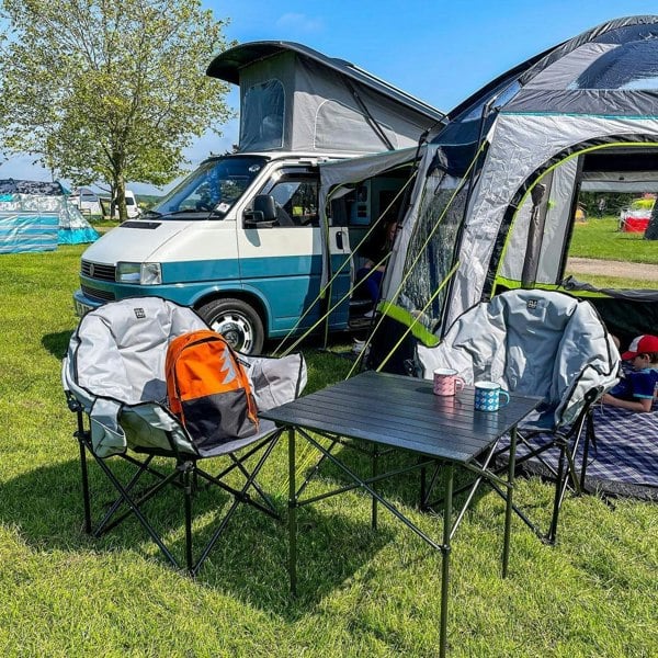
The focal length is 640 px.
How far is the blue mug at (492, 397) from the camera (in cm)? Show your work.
Edges: (474, 396), (509, 396)
Physical size ~ 15.6 cm
Size in the image = 509 - 474 = 35 px
Depth = focal length * physical size / size in the image = 640 * 15.6 / 35 = 285.3 cm
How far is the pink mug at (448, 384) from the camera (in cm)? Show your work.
Edges: (433, 383), (464, 383)
Physical size ~ 15.1 cm
Size in the image = 464 - 433 = 31 px
Depth = focal length * physical size / size in the image = 640 * 15.1 / 31 = 311.7 cm
